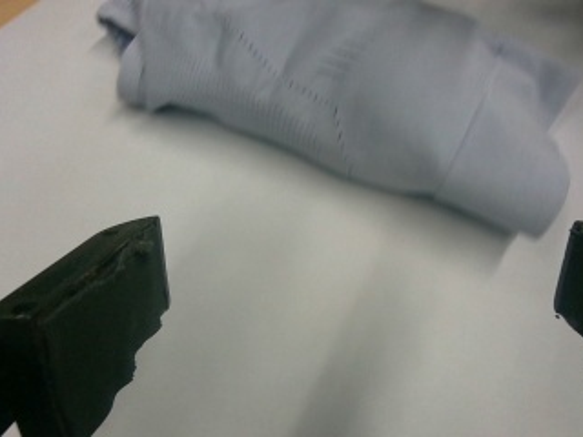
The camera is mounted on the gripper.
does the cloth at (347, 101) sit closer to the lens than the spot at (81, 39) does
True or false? true
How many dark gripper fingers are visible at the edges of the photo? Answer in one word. Two
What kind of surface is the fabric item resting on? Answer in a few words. A smooth white surface
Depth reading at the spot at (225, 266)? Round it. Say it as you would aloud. twenty-two centimetres
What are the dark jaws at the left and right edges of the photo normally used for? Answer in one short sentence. They are used to grip and hold objects.
